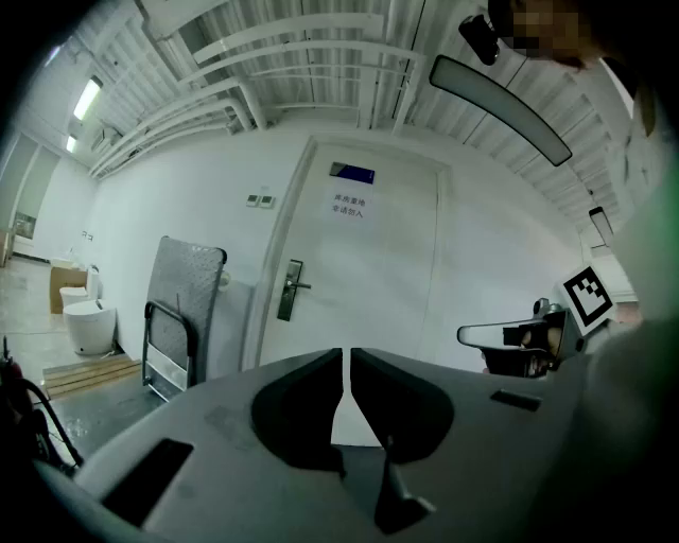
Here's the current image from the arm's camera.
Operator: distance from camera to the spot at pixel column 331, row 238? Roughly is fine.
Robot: 88 centimetres
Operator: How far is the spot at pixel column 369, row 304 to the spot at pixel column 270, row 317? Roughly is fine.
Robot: 55 centimetres
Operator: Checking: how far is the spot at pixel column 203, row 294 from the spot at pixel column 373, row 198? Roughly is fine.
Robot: 109 centimetres
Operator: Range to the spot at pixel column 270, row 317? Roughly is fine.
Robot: 82 centimetres
